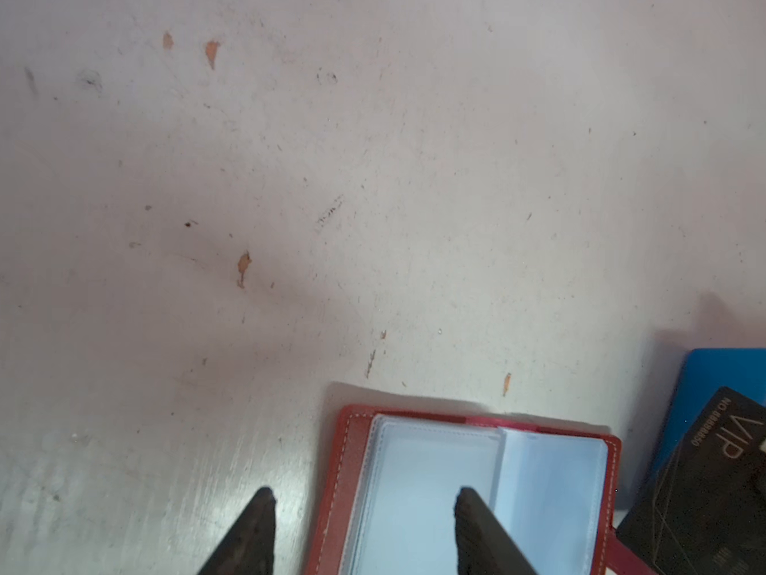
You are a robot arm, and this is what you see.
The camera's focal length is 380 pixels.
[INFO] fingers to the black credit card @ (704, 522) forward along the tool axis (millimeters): 47
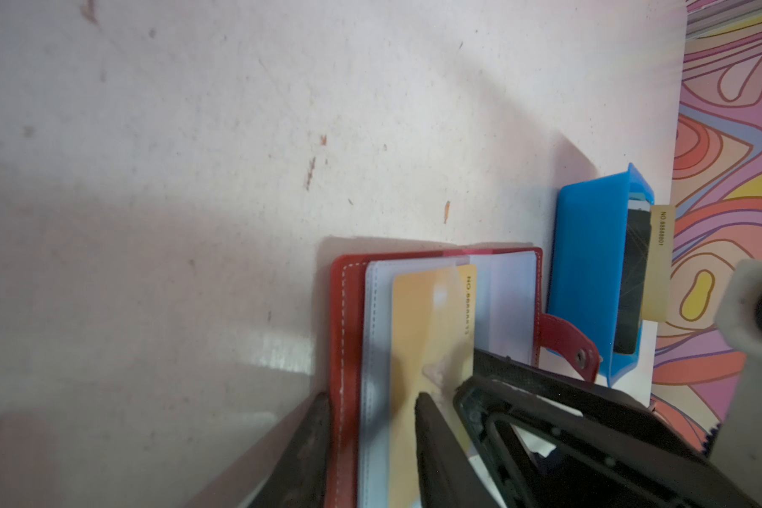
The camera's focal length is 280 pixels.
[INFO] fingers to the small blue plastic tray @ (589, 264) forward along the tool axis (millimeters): 99
